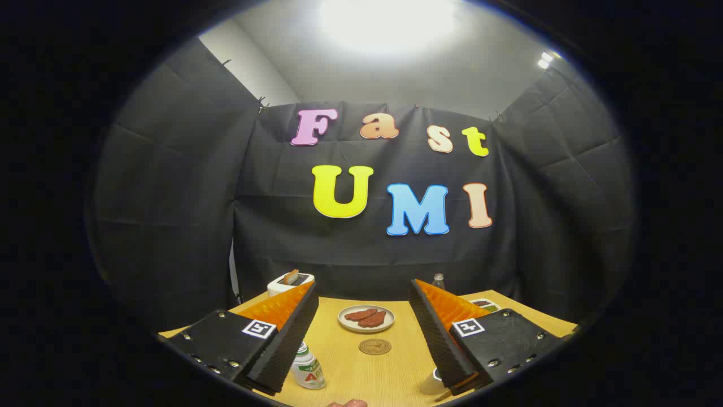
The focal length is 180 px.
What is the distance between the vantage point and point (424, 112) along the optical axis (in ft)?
3.579

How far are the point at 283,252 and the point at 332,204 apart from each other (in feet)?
1.217

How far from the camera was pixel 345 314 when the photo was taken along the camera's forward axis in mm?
587

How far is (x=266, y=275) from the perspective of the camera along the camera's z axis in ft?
2.614

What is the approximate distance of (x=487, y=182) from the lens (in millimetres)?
987

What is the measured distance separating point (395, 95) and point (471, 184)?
179.3cm

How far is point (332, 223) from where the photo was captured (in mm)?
876

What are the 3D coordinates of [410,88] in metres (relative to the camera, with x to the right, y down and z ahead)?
(0.551, -1.754, 1.779)

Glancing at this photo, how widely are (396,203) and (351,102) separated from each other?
0.863 meters

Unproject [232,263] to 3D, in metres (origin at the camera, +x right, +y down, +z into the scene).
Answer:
(-0.744, 0.331, 0.788)

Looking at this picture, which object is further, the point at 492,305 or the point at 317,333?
the point at 492,305

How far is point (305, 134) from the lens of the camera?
973mm

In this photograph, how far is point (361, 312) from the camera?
0.589m

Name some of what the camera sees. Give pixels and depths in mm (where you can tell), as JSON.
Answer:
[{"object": "wooden worktop", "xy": [350, 373]}, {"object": "bottle", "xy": [308, 367]}, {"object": "coaster", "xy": [374, 346], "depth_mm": 391}]

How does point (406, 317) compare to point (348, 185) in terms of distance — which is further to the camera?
point (348, 185)

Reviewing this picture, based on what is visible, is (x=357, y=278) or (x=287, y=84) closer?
(x=357, y=278)

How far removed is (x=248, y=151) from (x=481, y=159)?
1.495 meters

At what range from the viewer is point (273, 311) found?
0.091m
